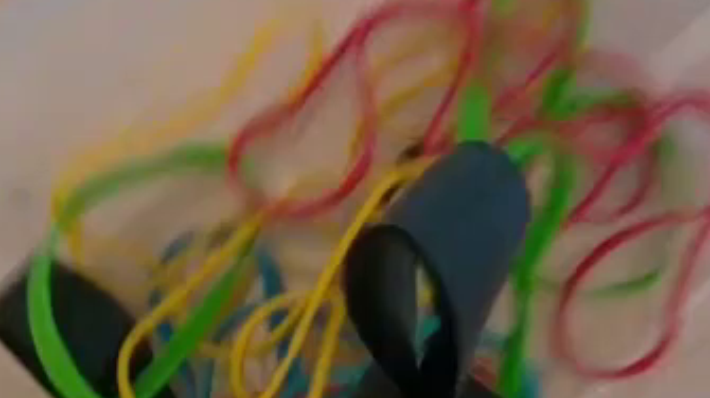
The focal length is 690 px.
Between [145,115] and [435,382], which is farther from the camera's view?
[145,115]

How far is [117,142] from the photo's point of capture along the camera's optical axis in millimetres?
187

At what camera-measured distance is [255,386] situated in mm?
160

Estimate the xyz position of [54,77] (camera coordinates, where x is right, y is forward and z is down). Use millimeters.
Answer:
(-84, 191, -34)

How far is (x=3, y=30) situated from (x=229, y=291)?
101 millimetres

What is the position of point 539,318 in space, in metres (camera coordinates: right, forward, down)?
(0.048, 0.180, 0.032)

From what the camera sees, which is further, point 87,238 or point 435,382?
point 87,238

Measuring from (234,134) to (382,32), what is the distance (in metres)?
0.049

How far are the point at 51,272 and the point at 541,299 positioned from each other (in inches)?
4.83

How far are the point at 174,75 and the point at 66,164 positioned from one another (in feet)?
0.126

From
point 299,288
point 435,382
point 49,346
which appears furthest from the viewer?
point 299,288

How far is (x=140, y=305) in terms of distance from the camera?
165mm

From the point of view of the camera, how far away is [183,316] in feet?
0.545

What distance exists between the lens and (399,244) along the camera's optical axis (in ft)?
0.254

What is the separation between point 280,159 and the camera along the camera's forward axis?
18.6cm

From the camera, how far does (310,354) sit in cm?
16.1

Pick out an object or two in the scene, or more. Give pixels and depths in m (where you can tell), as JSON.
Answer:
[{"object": "black block", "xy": [73, 335], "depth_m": 0.151}, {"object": "dark grey rubber band", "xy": [460, 202]}]

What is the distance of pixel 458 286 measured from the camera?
0.075 m
